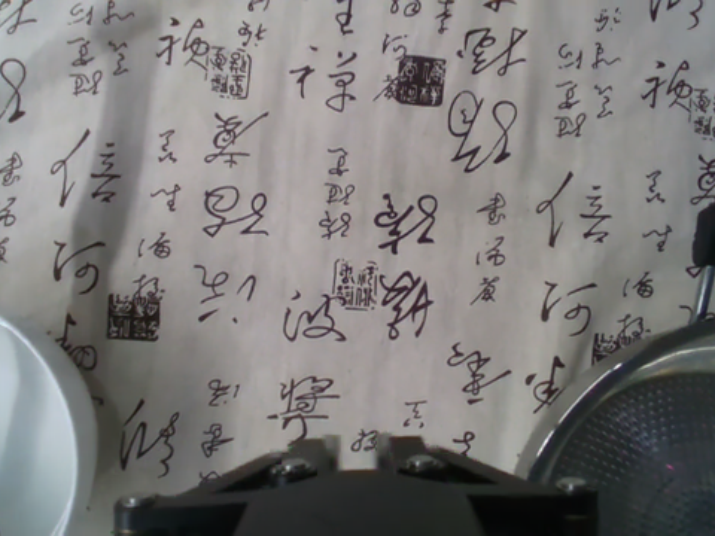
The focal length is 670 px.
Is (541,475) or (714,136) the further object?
(714,136)

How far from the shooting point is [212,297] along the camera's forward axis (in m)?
0.427

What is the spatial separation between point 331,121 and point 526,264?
153 mm

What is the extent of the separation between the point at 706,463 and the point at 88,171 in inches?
16.81

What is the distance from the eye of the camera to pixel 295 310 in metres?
0.426

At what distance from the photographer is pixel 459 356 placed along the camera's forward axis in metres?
0.424

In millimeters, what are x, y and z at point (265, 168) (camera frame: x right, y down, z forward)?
(-58, -63, 428)

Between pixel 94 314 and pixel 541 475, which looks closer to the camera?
pixel 541 475

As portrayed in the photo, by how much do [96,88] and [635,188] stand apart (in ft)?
1.136

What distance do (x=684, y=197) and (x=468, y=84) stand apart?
0.503ft

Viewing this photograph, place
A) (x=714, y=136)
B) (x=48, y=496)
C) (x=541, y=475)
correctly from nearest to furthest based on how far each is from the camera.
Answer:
(x=541, y=475), (x=48, y=496), (x=714, y=136)

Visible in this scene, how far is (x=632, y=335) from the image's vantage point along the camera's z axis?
423mm

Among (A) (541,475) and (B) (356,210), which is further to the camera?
(B) (356,210)

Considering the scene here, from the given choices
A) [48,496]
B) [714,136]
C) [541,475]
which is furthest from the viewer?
[714,136]

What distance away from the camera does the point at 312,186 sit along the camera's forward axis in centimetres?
42.7

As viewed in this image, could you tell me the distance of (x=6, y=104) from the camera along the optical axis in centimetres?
42.9

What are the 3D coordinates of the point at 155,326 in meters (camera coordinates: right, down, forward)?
(-0.127, 0.037, 0.427)

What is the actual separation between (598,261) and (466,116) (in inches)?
4.83

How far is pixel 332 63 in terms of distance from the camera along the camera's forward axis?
0.428m

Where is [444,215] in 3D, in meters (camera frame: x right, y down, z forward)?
(0.055, -0.034, 0.425)

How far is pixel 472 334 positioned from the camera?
424mm

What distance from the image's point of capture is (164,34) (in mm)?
428

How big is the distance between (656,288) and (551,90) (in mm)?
141
